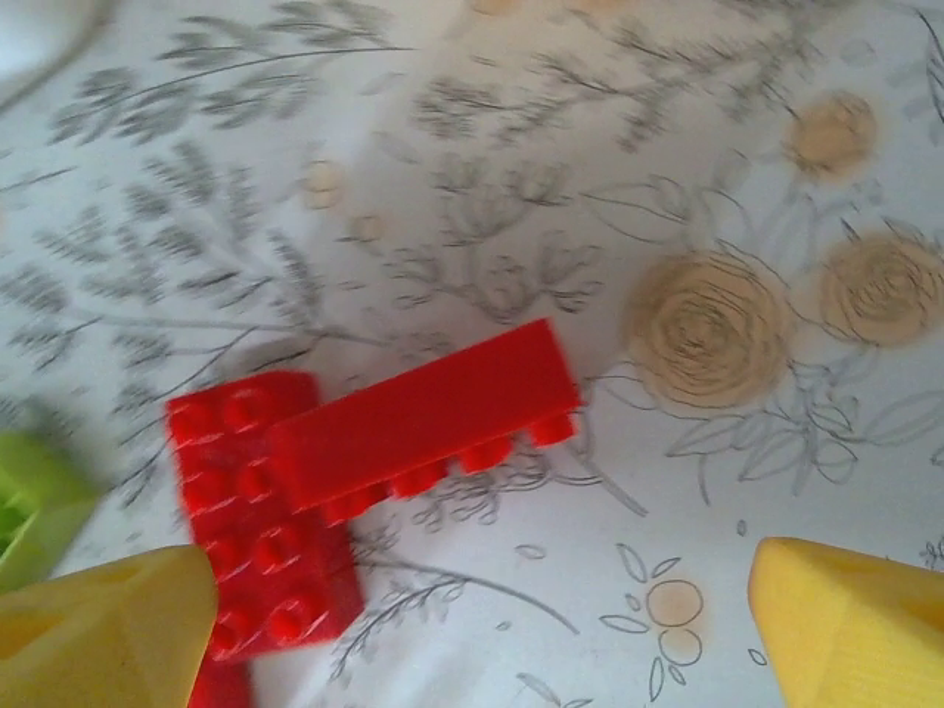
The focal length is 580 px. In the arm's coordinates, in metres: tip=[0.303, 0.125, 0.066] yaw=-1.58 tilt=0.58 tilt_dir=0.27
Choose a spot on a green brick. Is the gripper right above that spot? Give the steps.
Green brick: pixel (47, 502)
Spot straight below the gripper: (516, 520)
Gap right in the picture ≈ -0.116 m
Gap up in the picture ≈ 0.006 m
Picture right, in the arm's axes = (cos(yaw), sin(yaw)) = (cos(-1.58), sin(-1.58)) = (-0.009, -1.000)
Picture up, in the arm's axes = (-sin(yaw), cos(yaw)) = (1.000, -0.009)
Move = gap right * picture right + gap up * picture up = -0.116 * (-0.009, -1.000) + 0.006 * (1.000, -0.009) = (0.007, 0.116) m
Target = tip + move = (0.303, 0.125) + (0.007, 0.116) = (0.310, 0.241) m
Length of the move = sqrt(0.007^2 + 0.116^2) = 0.116 m
Lined up (within 0.02 m)? 0.116 >= 0.02, so no
